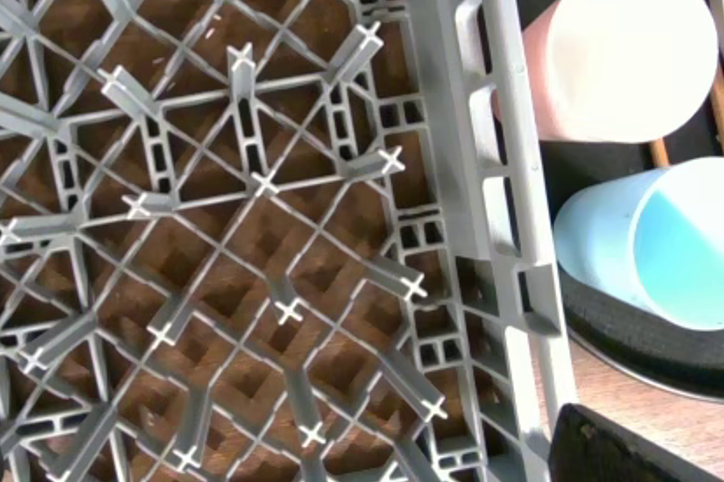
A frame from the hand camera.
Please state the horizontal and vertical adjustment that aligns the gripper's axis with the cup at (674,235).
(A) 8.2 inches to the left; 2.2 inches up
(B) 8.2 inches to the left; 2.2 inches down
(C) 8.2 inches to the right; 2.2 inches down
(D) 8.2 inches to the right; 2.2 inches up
C
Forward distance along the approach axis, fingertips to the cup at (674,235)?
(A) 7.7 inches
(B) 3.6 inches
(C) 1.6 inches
A
